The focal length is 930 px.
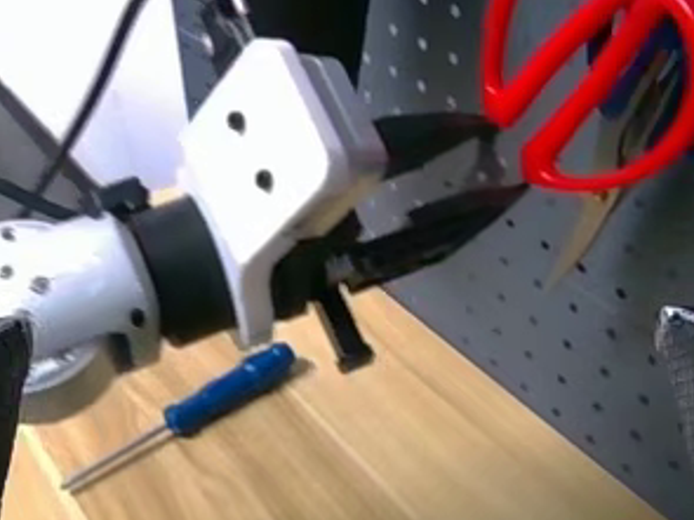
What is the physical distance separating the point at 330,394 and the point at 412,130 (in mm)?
257

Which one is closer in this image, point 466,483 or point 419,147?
point 419,147

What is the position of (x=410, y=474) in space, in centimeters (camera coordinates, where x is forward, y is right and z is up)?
(49.2, 3.3, -11.4)

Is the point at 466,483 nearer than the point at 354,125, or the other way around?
the point at 354,125

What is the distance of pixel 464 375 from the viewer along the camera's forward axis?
54.7 cm

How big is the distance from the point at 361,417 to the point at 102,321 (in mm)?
267

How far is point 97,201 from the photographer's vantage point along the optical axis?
0.308 meters

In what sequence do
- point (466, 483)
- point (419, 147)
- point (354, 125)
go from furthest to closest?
point (466, 483)
point (419, 147)
point (354, 125)

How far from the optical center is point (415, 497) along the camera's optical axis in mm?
478

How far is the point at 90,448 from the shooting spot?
1.700ft

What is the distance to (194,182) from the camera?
0.293 meters

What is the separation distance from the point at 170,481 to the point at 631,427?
0.813 ft

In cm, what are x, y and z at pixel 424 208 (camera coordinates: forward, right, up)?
(33.8, 2.7, 1.8)

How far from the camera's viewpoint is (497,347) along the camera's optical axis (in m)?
0.564

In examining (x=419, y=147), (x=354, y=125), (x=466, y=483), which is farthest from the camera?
(x=466, y=483)

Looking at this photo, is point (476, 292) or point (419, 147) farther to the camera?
point (476, 292)

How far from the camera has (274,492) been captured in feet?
1.594

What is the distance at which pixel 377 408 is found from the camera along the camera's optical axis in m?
0.532

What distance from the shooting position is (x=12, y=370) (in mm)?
95

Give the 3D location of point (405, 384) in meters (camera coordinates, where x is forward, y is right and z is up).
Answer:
(0.544, 0.033, -0.073)

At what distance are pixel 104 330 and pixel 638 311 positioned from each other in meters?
0.279

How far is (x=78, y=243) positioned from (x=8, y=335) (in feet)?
0.654

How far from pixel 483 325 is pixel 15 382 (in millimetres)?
488
